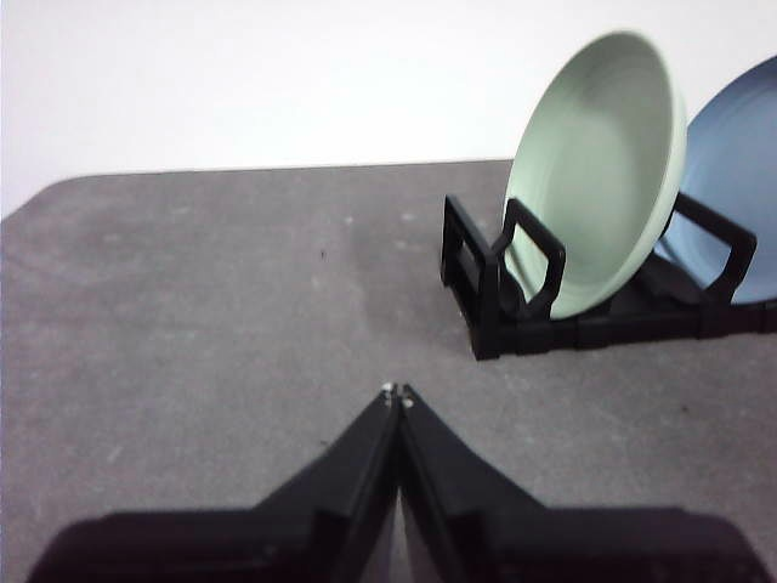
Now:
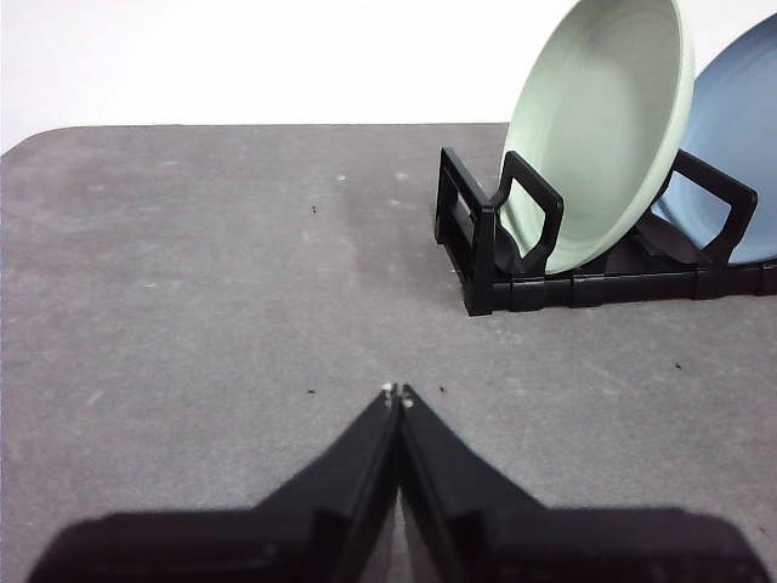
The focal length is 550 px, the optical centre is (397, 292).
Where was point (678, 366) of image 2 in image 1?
[685, 409]
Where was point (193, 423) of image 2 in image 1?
[210, 478]
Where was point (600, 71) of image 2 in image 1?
[597, 119]
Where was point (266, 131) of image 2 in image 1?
[275, 175]
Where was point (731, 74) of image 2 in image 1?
[726, 116]
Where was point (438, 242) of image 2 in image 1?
[445, 285]
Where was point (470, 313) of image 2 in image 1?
[477, 358]
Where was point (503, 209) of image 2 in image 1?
[507, 252]
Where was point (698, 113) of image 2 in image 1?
[696, 154]
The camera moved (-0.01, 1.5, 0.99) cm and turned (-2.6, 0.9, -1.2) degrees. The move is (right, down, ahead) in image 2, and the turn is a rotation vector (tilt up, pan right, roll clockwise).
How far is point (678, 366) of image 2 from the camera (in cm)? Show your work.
In image 1: (685, 409)
Lens distortion: small
With the camera's turn undone = (685, 409) rotated by (2.6, -0.9, 1.2) degrees = (669, 388)
Disparity in y = 388 - 366 = 22 px
Pixels from centre = 388 - 292 = 96 px
Depth = (focal length · move down - pixels from centre · move ahead) / disparity = (550 · 1.5 - 96 · 0.99) / 22 = (825 - 95.04) / 22 = 729.96 / 22 = 33.2 cm
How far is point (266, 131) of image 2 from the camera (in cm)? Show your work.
In image 1: (275, 175)
Lens distortion: small
With the camera's turn undone = (275, 175) rotated by (2.6, -0.9, 1.2) degrees = (267, 145)
Disparity in y = 145 - 131 = 14 px
Pixels from centre = 145 - 292 = -147 px
Depth = (focal length · move down - pixels from centre · move ahead) / disparity = (550 · 1.5 - (-147) · 0.99) / 14 = (825 - (-145.53)) / 14 = 970.53 / 14 = 69.3 cm
